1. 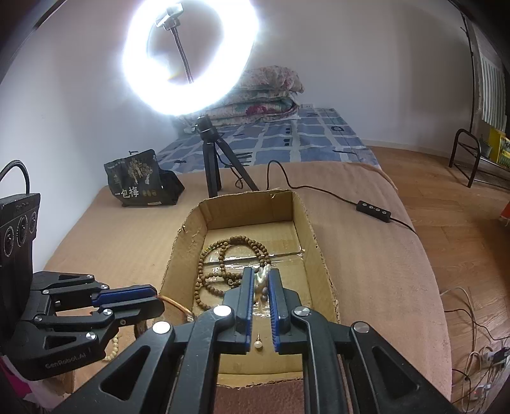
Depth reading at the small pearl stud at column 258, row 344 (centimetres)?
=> Estimated at 18.1cm.
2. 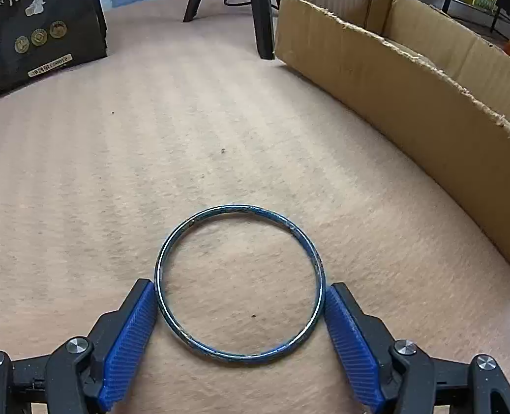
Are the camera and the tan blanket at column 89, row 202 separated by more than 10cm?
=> Yes
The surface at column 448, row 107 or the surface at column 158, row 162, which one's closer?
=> Closer: the surface at column 448, row 107
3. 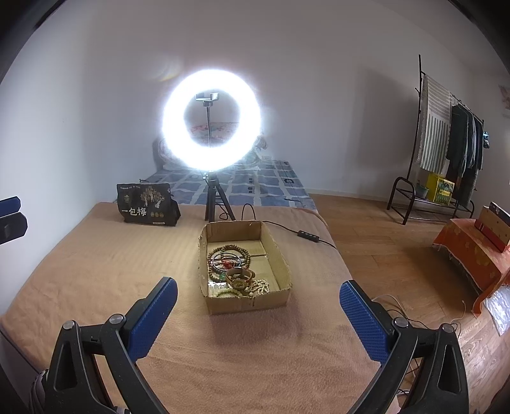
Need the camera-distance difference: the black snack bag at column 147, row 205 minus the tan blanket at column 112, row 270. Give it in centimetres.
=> It's 18.9cm farther away.
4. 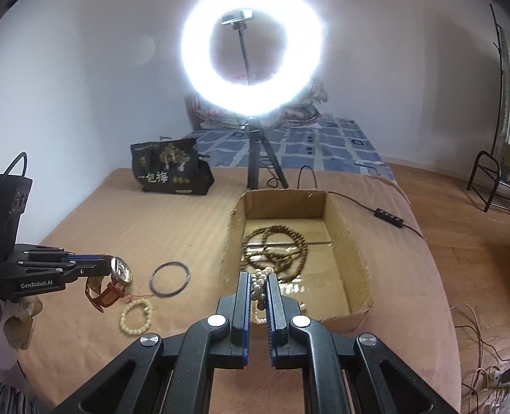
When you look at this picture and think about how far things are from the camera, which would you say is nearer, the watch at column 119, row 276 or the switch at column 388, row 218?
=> Should be the watch.
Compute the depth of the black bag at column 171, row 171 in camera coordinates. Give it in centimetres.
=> 53.1cm.
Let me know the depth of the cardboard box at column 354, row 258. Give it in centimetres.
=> It's roughly 26.5cm from the lens.
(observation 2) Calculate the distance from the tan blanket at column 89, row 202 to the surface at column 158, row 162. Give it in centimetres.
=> The distance is about 4.3cm.
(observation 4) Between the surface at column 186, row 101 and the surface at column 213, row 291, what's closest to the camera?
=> Looks like the surface at column 213, row 291.
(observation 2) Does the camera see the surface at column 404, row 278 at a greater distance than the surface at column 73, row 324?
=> Yes
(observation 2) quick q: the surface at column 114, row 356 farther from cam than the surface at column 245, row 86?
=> No
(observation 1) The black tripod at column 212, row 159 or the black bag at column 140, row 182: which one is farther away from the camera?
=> The farther one is the black bag.
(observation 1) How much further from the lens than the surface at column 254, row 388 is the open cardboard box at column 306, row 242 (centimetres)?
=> Around 14.0cm deeper.
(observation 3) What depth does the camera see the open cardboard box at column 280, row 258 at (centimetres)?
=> 42.3cm from the camera.
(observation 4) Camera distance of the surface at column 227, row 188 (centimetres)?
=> Roughly 56.1cm from the viewpoint.
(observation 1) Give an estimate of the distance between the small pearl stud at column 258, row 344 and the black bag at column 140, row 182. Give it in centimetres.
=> The distance is about 45.1cm.
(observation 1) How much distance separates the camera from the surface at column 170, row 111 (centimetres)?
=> Approximately 28.3cm.
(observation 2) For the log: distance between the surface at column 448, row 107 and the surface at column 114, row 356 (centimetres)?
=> Estimated: 17.0cm.
